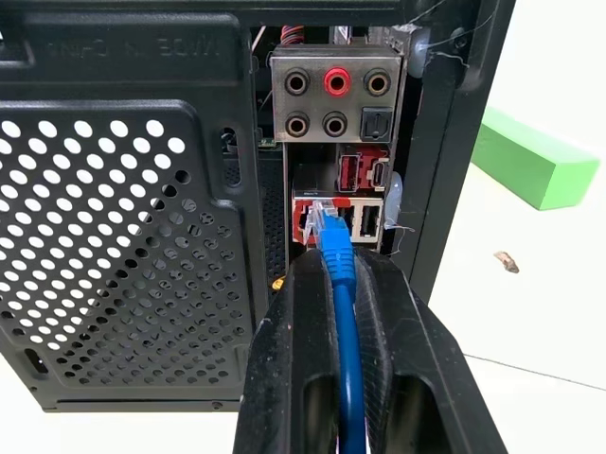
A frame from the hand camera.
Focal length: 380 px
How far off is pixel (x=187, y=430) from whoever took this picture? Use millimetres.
190 millimetres
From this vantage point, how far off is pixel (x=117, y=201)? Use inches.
4.8 inches
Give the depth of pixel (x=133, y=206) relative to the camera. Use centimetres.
12.2 centimetres
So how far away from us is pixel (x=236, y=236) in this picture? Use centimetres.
13.1 centimetres
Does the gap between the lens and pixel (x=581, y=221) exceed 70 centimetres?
no
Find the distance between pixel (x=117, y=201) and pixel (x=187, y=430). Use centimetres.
13.2 centimetres
